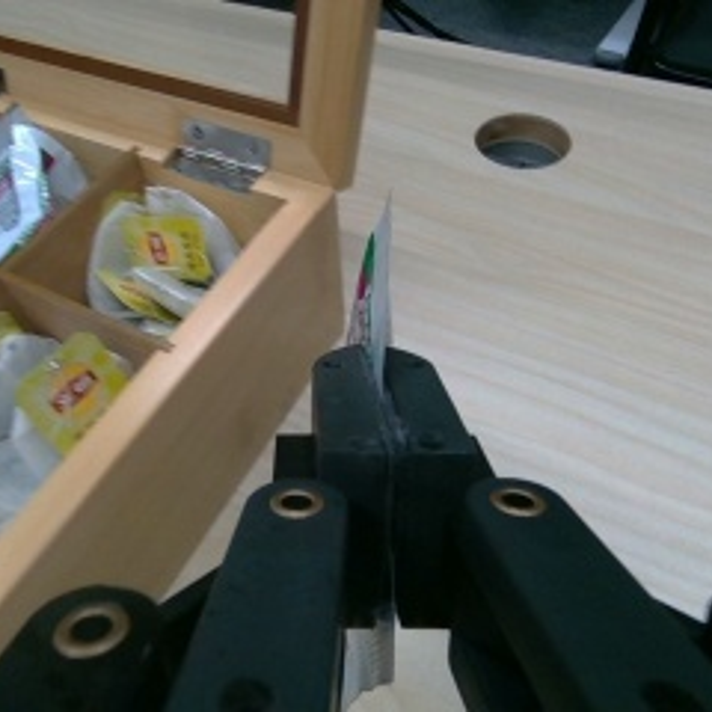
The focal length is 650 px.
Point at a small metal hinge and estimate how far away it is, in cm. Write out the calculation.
Location: (221, 155)
Endpoints: (215, 181), (230, 130)
Apparent size = sqrt((230 - 215)**2 + (181 - 130)**2) = 53 px
Real size ~ 2.0 cm
Distance = focal length * real size / apparent size = 650 * 2.0 / 53 = 24.5 cm
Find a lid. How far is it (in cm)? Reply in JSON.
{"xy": [283, 78], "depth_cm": 22.2}
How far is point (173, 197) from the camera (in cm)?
23.0
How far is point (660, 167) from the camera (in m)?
0.322
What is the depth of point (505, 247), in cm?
29.7
